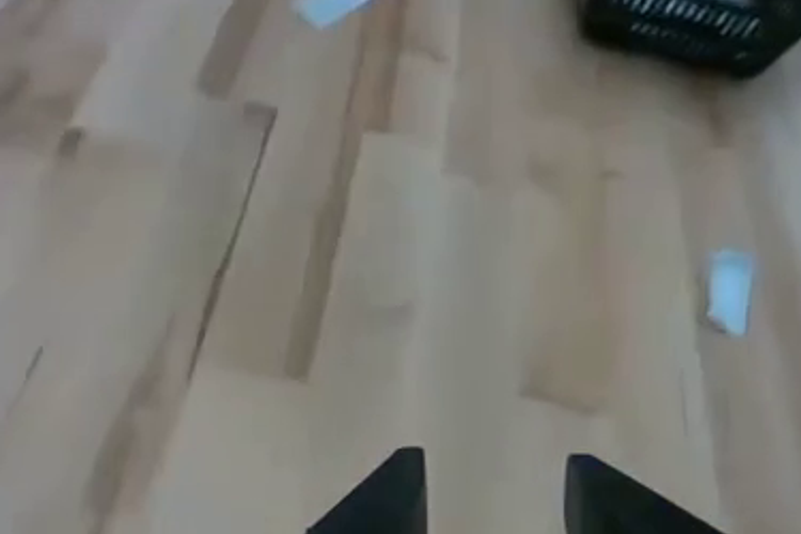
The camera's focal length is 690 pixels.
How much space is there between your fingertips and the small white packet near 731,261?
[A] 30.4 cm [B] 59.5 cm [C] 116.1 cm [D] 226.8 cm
[A]
